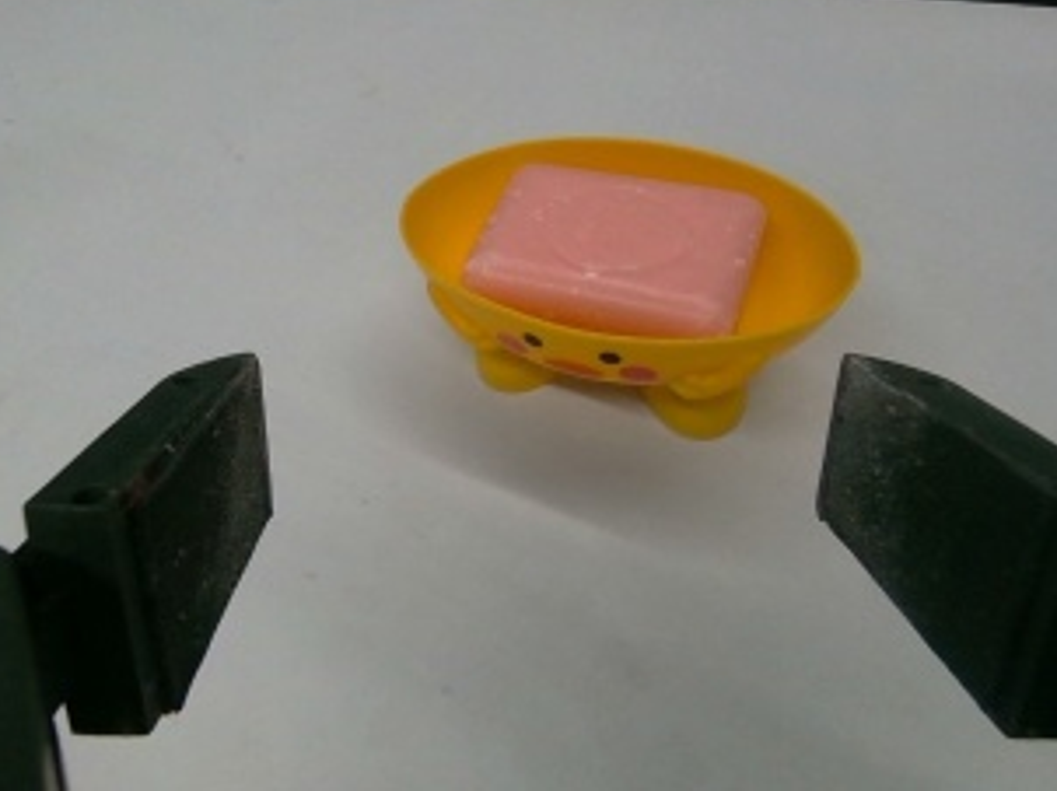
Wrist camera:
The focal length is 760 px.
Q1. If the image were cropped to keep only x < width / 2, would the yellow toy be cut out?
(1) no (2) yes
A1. 2

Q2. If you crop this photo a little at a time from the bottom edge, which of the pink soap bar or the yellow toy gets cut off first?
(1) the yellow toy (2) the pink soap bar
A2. 1

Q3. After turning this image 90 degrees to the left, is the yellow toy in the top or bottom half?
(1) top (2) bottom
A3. 1

